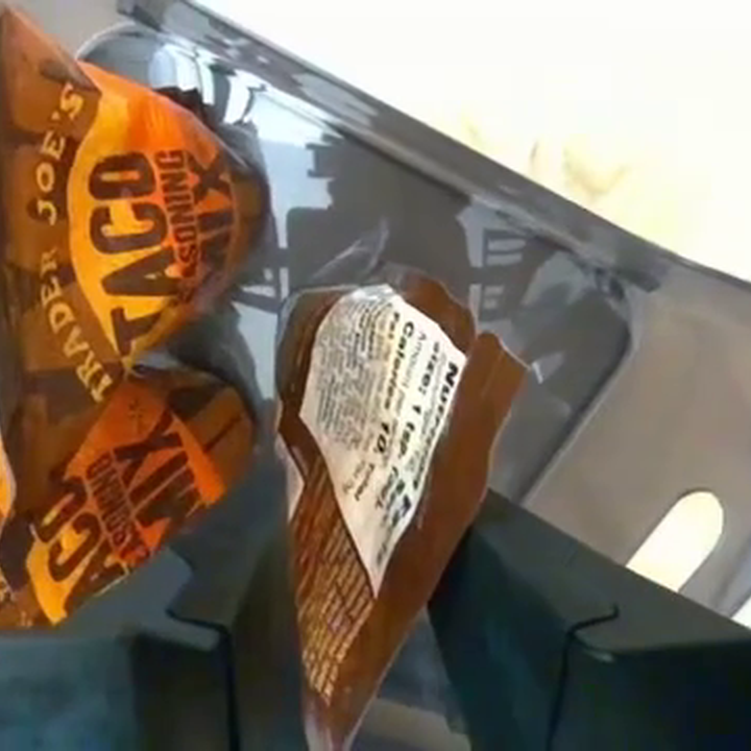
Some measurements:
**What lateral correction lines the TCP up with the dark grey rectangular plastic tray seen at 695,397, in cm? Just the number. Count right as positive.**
+11.1

